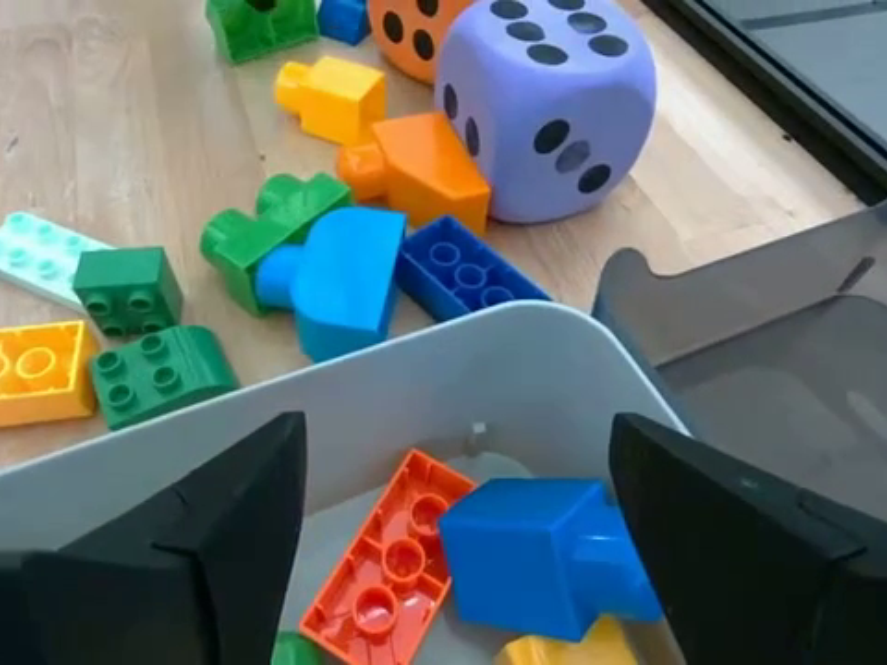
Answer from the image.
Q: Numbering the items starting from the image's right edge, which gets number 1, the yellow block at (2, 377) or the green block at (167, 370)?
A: the green block
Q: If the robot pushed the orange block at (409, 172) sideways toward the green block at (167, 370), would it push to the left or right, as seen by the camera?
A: left
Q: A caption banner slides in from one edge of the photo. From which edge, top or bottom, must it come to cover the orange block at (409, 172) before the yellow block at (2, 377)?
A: top
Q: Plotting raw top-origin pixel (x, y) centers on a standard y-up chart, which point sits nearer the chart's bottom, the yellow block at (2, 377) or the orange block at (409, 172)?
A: the orange block
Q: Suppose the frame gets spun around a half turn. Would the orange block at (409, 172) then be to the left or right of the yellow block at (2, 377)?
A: left
